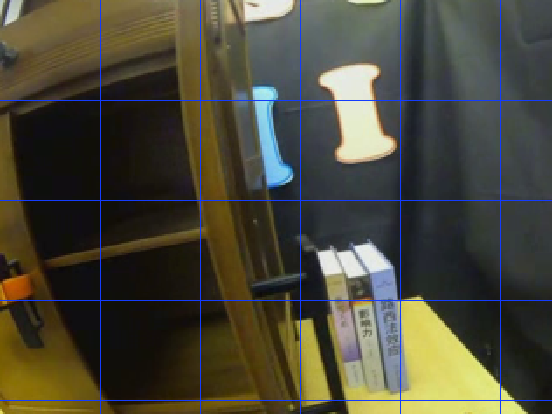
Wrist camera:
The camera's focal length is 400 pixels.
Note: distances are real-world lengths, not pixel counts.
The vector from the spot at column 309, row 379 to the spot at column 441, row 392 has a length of 24.0cm.
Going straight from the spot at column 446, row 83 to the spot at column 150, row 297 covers 90.6cm.
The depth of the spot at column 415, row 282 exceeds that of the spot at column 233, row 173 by 62.4cm.
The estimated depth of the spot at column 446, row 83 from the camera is 87.5cm.
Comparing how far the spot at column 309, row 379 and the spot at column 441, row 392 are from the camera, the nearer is the spot at column 441, row 392.
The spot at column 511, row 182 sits 65.7cm from the camera.
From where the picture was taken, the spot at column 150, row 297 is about 77.1cm away.
